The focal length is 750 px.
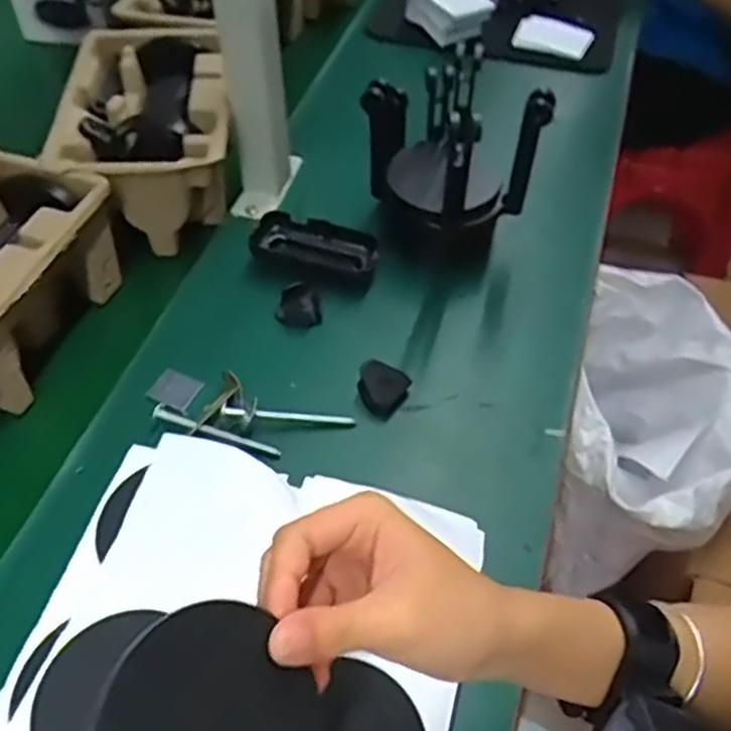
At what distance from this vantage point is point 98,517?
0.453 metres

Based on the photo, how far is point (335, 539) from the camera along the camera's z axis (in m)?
0.308

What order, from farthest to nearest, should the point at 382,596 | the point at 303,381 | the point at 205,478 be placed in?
the point at 303,381 → the point at 205,478 → the point at 382,596

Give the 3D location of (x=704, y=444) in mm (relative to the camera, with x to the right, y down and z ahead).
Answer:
(380, 89, 837)

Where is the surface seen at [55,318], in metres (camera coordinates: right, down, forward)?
(-0.256, -0.039, 0.618)

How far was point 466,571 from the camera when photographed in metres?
0.324

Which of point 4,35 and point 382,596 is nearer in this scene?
point 382,596

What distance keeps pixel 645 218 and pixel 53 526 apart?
1.176 metres

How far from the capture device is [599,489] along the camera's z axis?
80.3 cm

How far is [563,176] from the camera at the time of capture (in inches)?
30.94

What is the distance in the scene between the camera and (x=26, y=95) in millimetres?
941

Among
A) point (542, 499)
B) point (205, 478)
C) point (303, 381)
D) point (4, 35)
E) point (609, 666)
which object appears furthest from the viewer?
point (4, 35)

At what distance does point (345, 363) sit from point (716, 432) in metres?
0.467

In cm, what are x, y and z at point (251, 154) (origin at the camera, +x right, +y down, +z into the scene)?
(-10.4, -19.2, 68.0)

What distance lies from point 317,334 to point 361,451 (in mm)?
115

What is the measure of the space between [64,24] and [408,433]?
2.240ft

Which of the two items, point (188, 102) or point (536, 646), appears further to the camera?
point (188, 102)

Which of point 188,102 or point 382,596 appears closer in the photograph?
point 382,596

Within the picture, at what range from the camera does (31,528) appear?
20.29 inches

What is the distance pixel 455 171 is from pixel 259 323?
20.0 centimetres

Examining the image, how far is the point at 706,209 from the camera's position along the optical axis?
1197 mm

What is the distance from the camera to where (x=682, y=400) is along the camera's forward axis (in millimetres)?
1002

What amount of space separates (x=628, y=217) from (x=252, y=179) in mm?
924
